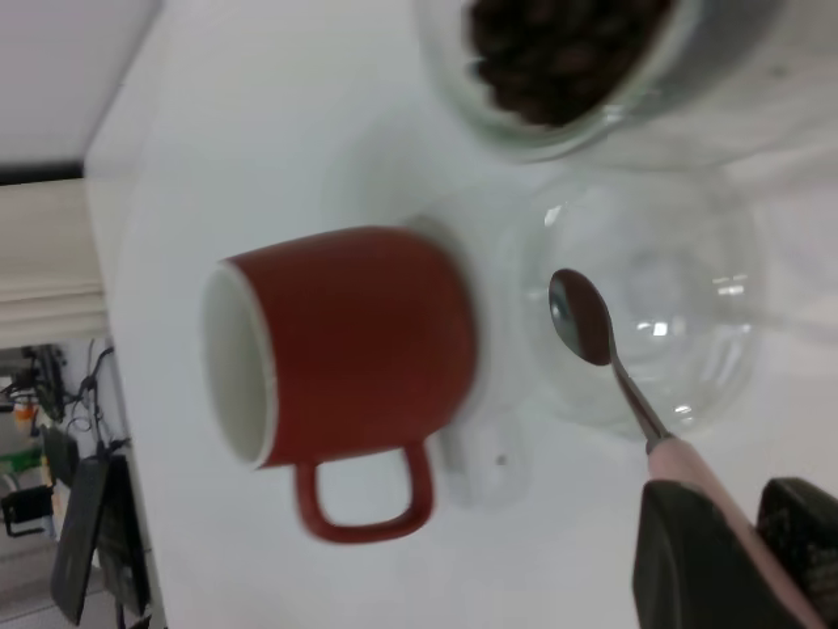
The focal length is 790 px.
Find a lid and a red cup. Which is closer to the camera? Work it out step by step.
Lid: at (655, 316), depth ≈ 24.1 cm
Red cup: at (355, 347), depth ≈ 28.3 cm
Comparison: 24.1 < 28.3
Answer: lid
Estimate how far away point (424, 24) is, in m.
0.319
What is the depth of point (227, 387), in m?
0.328
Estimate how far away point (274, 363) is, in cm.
26.7
